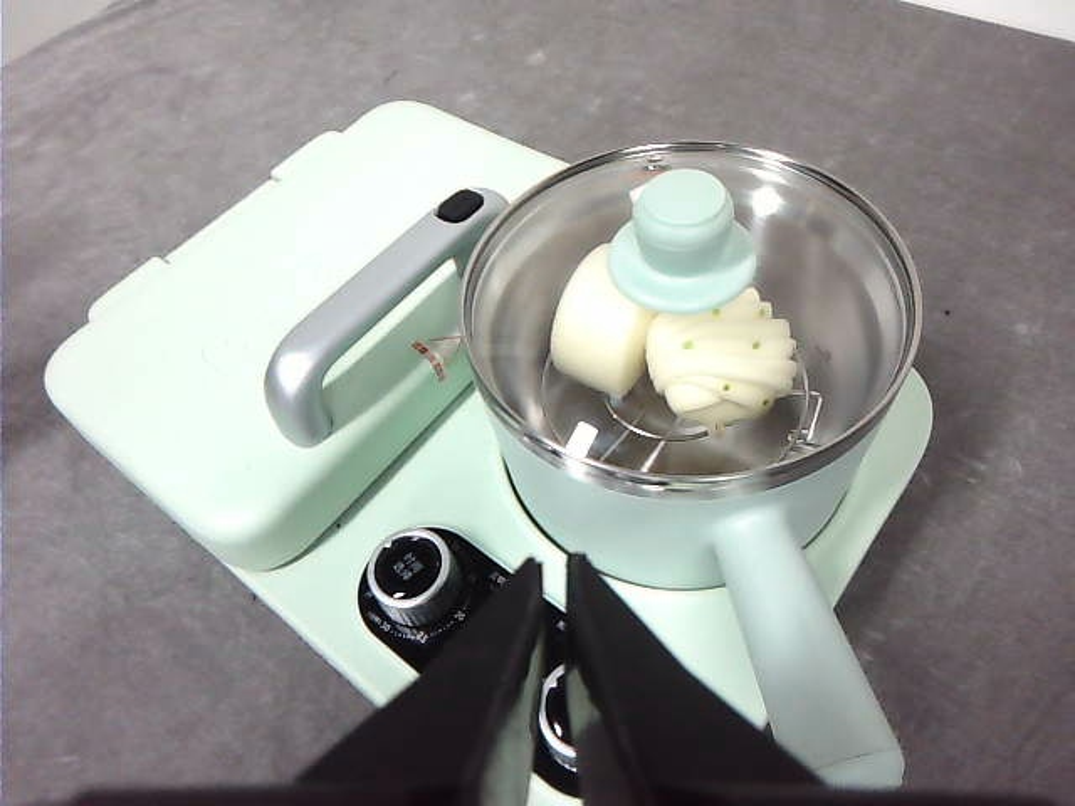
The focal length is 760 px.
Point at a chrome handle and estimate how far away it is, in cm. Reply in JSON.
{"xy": [363, 321], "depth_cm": 30.0}
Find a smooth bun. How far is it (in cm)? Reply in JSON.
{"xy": [597, 321], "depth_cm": 29.2}
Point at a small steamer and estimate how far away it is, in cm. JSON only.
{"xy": [773, 518], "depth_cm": 24.2}
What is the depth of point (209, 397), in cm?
33.3
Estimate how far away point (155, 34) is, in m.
0.711
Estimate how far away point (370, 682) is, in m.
0.290
